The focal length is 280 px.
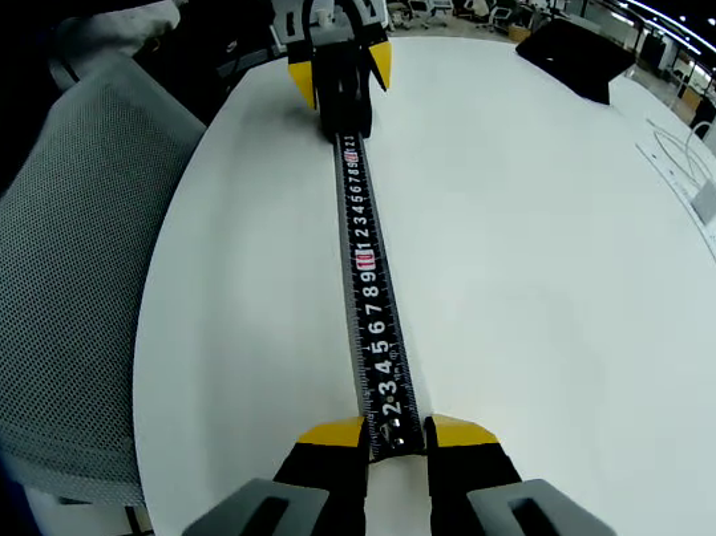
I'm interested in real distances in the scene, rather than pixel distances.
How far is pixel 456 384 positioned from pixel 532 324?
0.057 metres

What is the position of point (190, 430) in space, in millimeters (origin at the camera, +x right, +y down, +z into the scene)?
(-106, 95, 128)

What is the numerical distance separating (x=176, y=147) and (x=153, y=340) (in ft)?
0.880

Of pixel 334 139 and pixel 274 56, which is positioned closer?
pixel 334 139

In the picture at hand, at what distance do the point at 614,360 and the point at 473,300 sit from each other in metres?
0.104

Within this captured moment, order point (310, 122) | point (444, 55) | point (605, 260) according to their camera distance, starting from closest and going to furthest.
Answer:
point (605, 260) < point (310, 122) < point (444, 55)

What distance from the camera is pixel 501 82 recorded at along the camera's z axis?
29.8 centimetres

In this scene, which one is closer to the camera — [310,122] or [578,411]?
[578,411]

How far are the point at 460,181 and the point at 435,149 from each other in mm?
45

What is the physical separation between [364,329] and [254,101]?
0.377 metres

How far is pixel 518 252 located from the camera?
0.159 meters

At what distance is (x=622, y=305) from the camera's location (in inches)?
5.00

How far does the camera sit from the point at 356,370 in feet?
0.430

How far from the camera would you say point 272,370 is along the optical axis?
143 millimetres

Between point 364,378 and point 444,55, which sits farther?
point 444,55

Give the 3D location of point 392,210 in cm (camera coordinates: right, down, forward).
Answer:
(2.3, -3.9, 18.8)

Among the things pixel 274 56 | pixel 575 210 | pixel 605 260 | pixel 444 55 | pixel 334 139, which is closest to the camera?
pixel 605 260

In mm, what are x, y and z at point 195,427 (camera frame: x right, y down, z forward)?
(-101, 93, 129)

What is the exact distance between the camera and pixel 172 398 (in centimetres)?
14.0

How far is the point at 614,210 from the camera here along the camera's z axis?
0.549 ft

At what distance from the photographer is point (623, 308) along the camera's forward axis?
126 millimetres

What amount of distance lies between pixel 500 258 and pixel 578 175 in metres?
0.142

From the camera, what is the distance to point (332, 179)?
0.700ft
